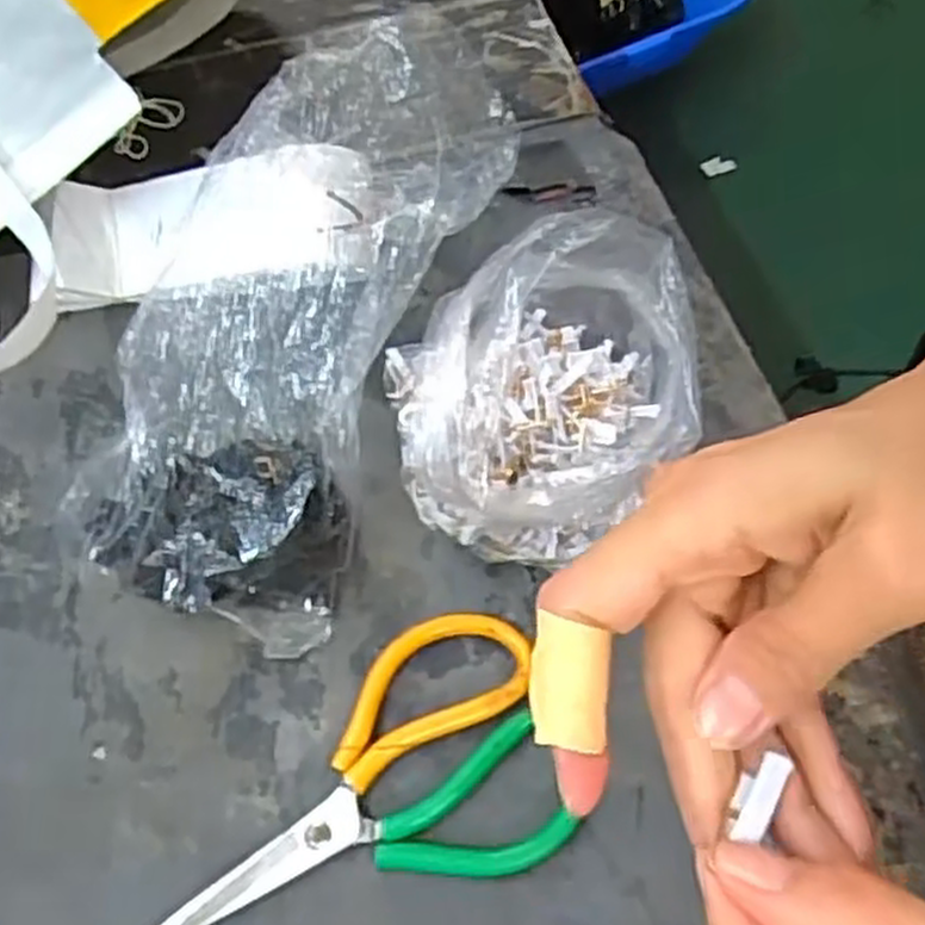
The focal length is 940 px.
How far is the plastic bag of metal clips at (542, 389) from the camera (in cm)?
44.8
